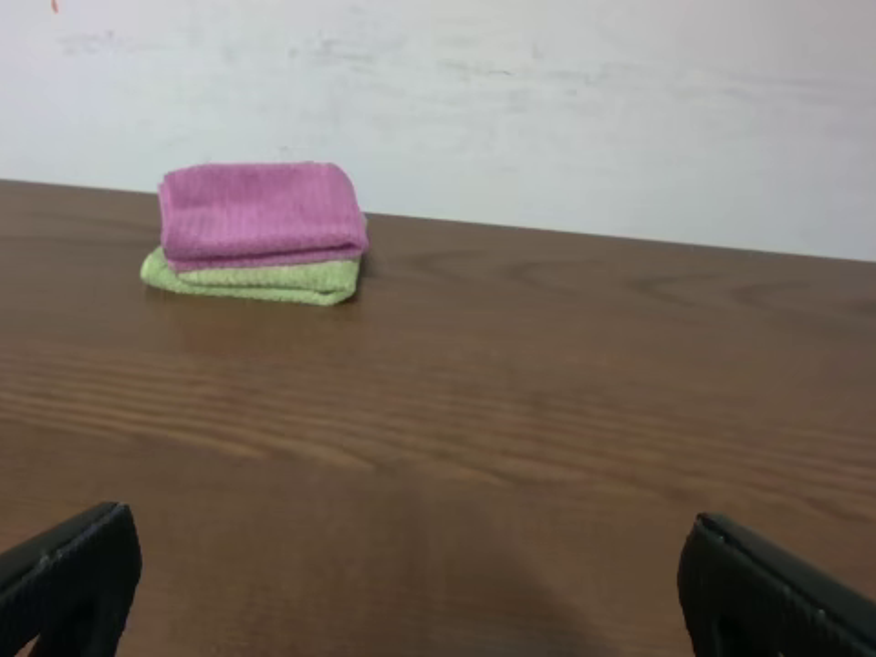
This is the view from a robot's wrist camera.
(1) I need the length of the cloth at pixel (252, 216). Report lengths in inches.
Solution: Probably 5.9 inches.
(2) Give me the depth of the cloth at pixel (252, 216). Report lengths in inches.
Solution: The camera is 18.4 inches from the cloth at pixel (252, 216).
